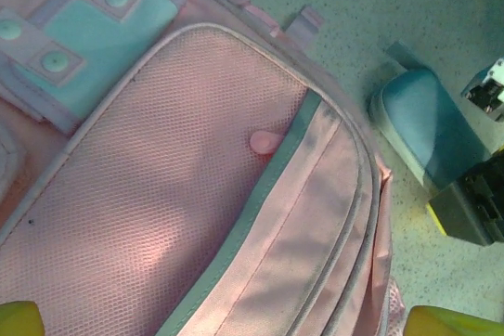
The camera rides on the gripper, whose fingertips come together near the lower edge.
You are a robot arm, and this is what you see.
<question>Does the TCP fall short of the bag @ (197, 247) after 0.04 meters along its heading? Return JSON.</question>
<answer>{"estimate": true}</answer>
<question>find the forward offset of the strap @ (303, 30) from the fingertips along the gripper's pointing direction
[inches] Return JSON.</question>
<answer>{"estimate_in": 13.0}</answer>
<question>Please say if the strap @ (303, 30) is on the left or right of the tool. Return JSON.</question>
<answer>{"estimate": "right"}</answer>
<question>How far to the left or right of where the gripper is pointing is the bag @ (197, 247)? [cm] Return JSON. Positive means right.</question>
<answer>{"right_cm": -1.3}</answer>
